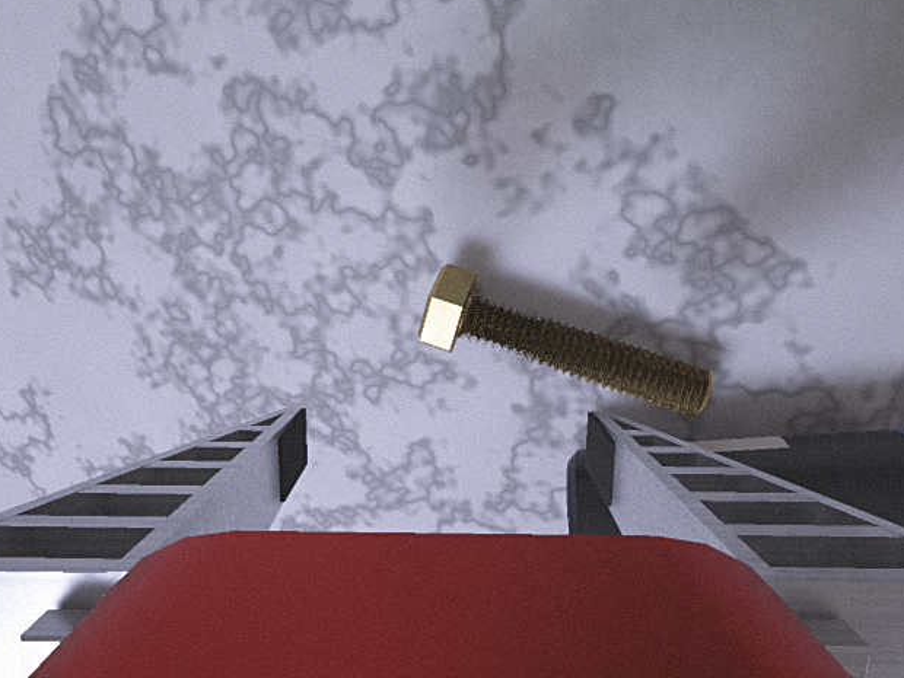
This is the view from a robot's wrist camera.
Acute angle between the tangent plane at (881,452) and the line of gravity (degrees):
6°
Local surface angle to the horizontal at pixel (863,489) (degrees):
60°
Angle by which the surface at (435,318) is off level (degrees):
2°
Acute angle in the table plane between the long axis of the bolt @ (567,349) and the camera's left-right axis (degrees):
15°
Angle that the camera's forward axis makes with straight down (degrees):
26°
